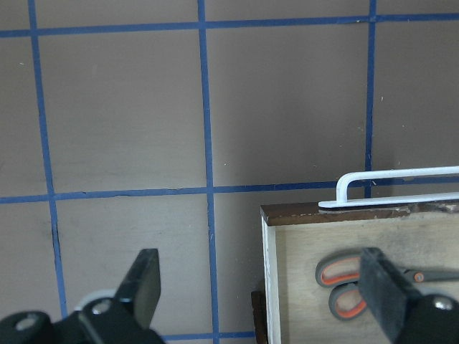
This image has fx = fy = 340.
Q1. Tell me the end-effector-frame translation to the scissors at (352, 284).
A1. right by 12.0 cm, then down by 13.8 cm, then forward by 20.9 cm

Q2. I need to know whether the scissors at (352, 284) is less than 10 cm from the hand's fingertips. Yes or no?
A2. no

